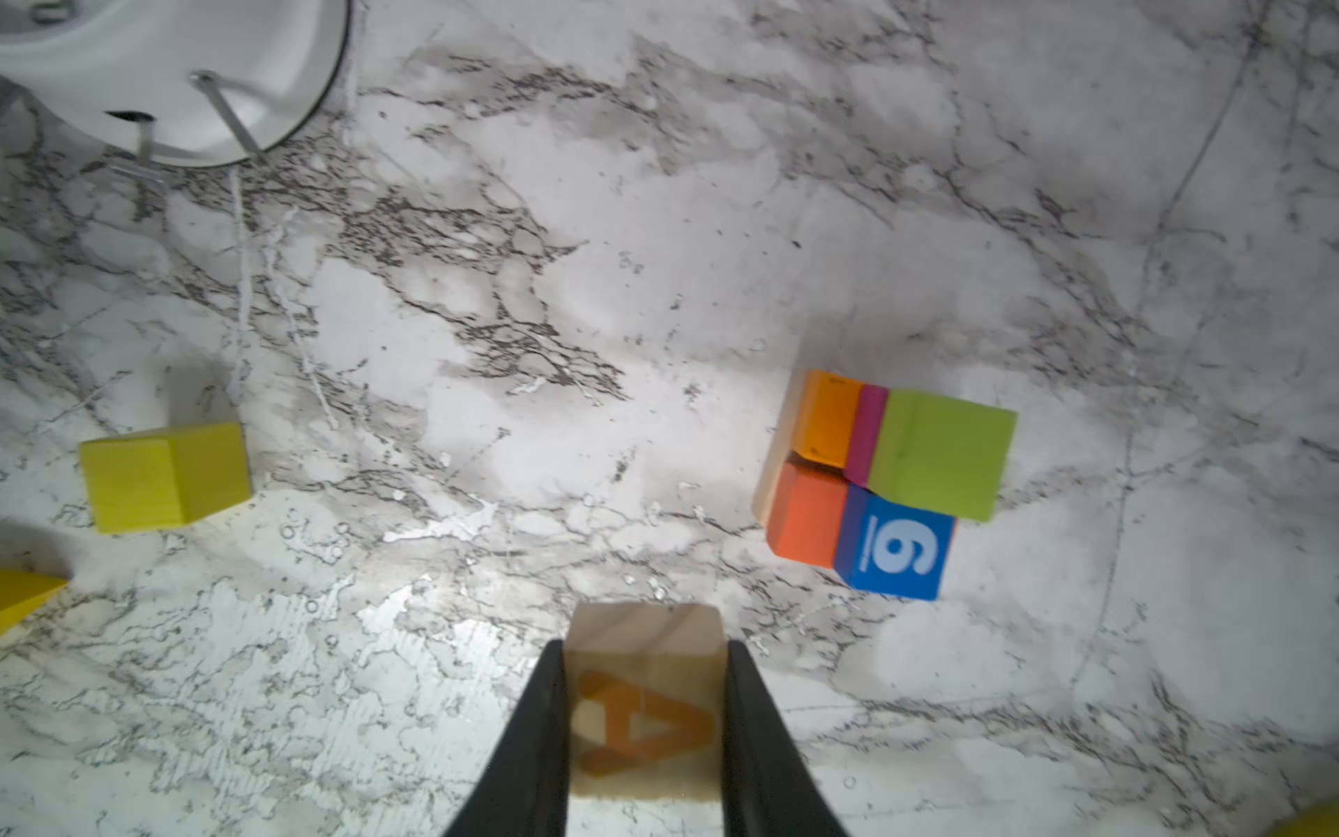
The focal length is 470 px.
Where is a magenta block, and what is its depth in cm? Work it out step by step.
Pixel: (872, 402)
Opposite edges: (854, 483), (875, 386)
Size in pixels = √((875 - 854)² + (483 - 386)²) = 99 px
Actual size ≈ 3.0 cm
Distance = focal length × actual size / size in pixels = 470 × 3.0 / 99 = 14.2 cm
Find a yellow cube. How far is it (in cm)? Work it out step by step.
Pixel: (160, 478)
Opposite edges: (158, 429), (174, 526)
Size in pixels = √((174 - 158)² + (526 - 429)²) = 98 px
Actual size ≈ 3.1 cm
Distance = focal length × actual size / size in pixels = 470 × 3.1 / 98 = 14.9 cm
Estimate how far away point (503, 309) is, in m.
0.181
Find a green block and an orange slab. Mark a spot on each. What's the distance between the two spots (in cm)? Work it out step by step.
Green block: pixel (936, 469), depth ≈ 13.0 cm
Orange slab: pixel (811, 492), depth ≈ 16.0 cm
Difference across the image ≈ 2.7 cm
Depth difference = 16.0 - 13.0 = 3.0 cm
Straight-line distance = √(difference across the image² + depth difference²) = √(2.7² + 3.0²) = 4.0 cm
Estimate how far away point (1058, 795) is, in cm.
20.8
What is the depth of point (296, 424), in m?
0.185
